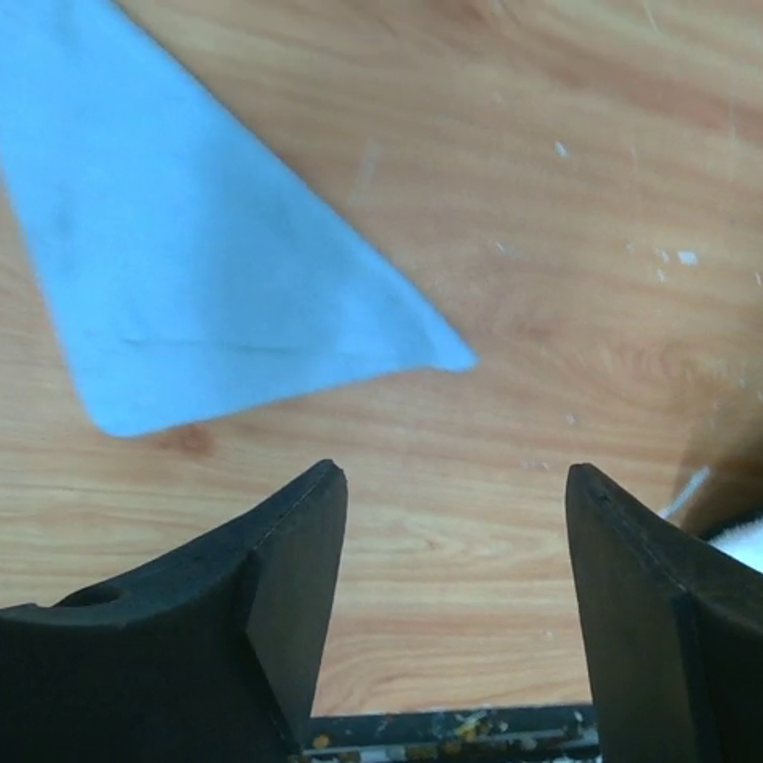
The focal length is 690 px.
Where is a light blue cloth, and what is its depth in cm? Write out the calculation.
Location: (229, 302)
Edges: (59, 336), (251, 134)
Apparent size = √((251 - 59)² + (336 - 134)²) = 279 px
True size ≈ 8.4 cm
Depth = focal length · true size / apparent size = 690 · 8.4 / 279 = 20.8 cm
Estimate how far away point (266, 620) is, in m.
0.090
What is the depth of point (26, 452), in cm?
21.3
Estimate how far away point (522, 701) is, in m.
0.312
